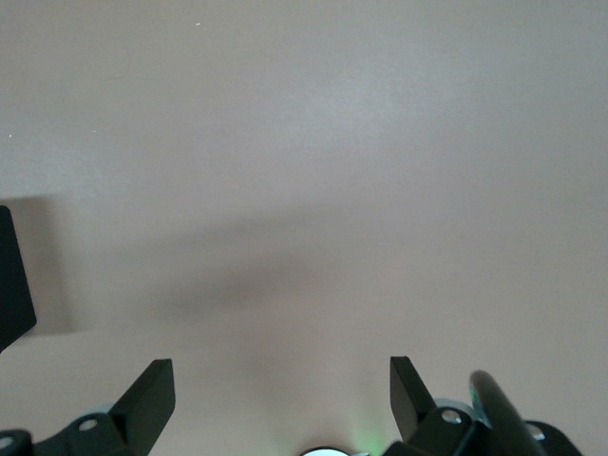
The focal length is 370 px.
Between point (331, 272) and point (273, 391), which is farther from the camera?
point (273, 391)

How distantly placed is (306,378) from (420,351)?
21.4 centimetres

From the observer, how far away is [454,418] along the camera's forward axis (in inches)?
3.97

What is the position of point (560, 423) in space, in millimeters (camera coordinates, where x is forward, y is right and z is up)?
(690, 482, -367)

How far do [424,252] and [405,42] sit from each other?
338 mm

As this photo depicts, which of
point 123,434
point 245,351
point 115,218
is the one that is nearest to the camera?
point 123,434

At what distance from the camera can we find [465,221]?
618 millimetres

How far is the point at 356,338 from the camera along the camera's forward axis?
65.9 cm

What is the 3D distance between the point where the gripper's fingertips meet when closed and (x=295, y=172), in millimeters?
465

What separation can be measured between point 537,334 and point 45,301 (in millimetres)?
883

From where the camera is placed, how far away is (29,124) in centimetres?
59.0

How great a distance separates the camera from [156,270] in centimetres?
63.6

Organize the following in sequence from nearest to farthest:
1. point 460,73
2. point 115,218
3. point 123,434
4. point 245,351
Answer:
point 123,434
point 460,73
point 115,218
point 245,351

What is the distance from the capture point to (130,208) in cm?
61.6

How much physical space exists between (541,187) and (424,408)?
61.6cm

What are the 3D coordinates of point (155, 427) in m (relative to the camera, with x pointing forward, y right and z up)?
(0.132, -0.055, -0.071)

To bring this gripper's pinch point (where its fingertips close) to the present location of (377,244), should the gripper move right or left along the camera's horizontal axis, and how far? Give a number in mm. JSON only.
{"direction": "right", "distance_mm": 132}

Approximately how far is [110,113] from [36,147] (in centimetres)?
13.9

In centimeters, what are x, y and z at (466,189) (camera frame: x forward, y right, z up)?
(60.7, 26.6, 6.6)

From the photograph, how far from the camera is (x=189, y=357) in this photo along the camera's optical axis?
66.8cm

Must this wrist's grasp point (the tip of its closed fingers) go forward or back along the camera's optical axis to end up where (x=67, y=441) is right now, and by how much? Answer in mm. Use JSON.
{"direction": "back", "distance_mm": 64}

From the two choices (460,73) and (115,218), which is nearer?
(460,73)

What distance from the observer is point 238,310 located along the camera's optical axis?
0.649m

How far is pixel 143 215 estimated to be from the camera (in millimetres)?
618

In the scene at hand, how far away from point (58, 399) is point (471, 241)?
80.9 cm

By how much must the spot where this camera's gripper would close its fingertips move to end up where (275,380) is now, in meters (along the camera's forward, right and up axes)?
(0.512, -0.045, -0.219)

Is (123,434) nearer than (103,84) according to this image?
Yes
